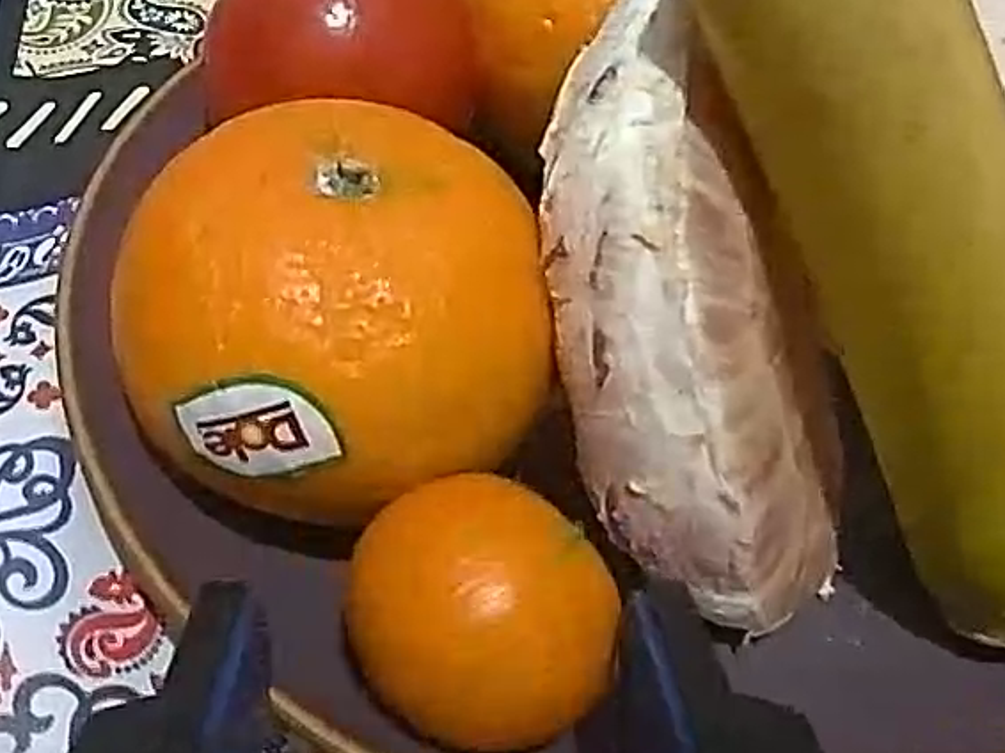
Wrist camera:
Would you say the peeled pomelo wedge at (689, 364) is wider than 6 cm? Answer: No.
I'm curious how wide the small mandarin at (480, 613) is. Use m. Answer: About 0.035 m.
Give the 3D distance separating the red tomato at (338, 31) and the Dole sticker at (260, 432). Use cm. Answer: About 7.3 cm.
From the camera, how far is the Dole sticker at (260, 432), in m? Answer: About 0.125 m.
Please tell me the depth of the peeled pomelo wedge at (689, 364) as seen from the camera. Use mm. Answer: About 128 mm.
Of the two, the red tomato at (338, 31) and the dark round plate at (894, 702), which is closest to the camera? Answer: The dark round plate.
